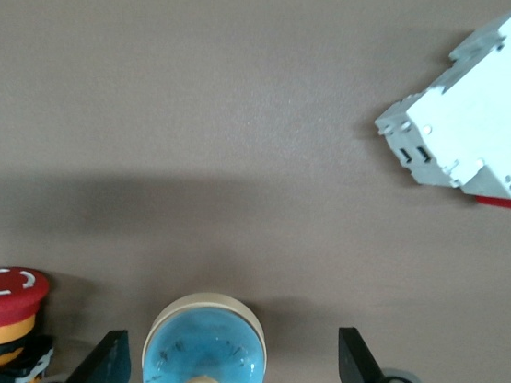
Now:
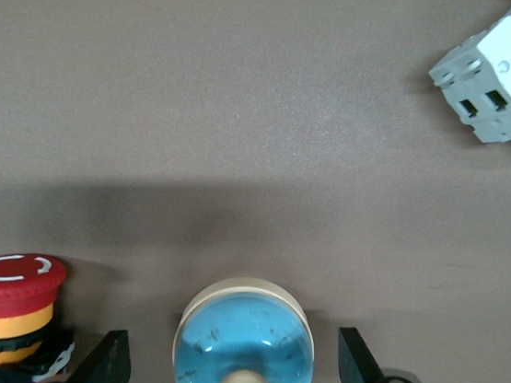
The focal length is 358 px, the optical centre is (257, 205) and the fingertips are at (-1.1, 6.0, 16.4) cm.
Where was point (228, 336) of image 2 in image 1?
[190, 346]
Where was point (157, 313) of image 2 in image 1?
[130, 322]
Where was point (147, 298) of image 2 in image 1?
[122, 309]
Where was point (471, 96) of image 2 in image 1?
[406, 146]
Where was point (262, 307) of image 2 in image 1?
[221, 321]
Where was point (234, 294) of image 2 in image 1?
[198, 308]
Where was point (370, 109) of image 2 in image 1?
[325, 149]
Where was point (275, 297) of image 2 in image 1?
[233, 312]
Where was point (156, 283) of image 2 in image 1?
[130, 295]
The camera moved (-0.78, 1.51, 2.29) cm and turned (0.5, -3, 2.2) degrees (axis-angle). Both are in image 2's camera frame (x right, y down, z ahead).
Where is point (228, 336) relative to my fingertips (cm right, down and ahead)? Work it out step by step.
Same point in image 1: (190, 346)
Lens distortion: small
Without the rotation = (190, 346) rotated by (-0.5, 3, -2.2) degrees = (215, 351)
Disparity in y = 351 - 336 = 15 px
Pixels from centre = 351 - 205 = 146 px
Depth = (focal length * move down - pixels from centre * move ahead) / disparity = (358 * 1.51 - 146 * 2.29) / 15 = (540.58 - 334.34) / 15 = 206.24 / 15 = 13.7 cm
Right of the camera = (x - centre x) * depth / focal length = (228 - 257) * 13.7 / 358 = -1.1 cm
Down from the camera = (y - centre y) * depth / focal length = (336 - 205) * 13.7 / 358 = 5.0 cm
Offset = (right, down, depth) - fingertips = (-1.1, 5.0, 13.7) - (-1.1, 6.0, 16.4) = (0.0, -1.0, -2.7) cm
If I closed now, would that point be between the fingertips? maybe
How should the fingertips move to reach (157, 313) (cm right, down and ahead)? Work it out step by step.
Same point in image 1: (130, 322)
Lens distortion: small
Without the rotation = (130, 322) rotated by (-0.5, 3, -2.2) degrees = (155, 328)
Disparity in y = 328 - 313 = 15 px
Pixels from centre = 328 - 205 = 123 px
Depth = (focal length * move down - pixels from centre * move ahead) / disparity = (358 * 1.51 - 123 * 2.29) / 15 = (540.58 - 281.67) / 15 = 258.91 / 15 = 17.3 cm
Right of the camera = (x - centre x) * depth / focal length = (157 - 257) * 17.3 / 358 = -4.8 cm
Down from the camera = (y - centre y) * depth / focal length = (313 - 205) * 17.3 / 358 = 5.2 cm
Offset = (right, down, depth) - fingertips = (-4.8, 5.2, 17.3) - (-1.1, 6.0, 16.4) = (-3.7, -0.8, 0.9) cm
If I closed now, would that point be between the fingertips? maybe
